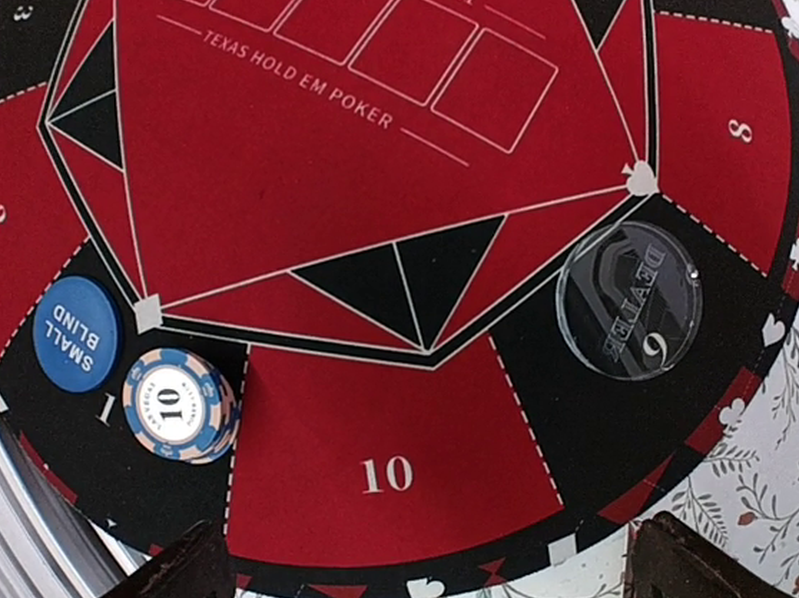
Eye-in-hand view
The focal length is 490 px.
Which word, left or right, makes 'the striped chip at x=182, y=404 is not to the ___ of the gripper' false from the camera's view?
left
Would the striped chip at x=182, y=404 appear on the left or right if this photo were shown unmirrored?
left
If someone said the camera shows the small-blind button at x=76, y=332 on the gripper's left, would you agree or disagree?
agree
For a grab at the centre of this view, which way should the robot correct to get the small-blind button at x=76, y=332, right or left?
left
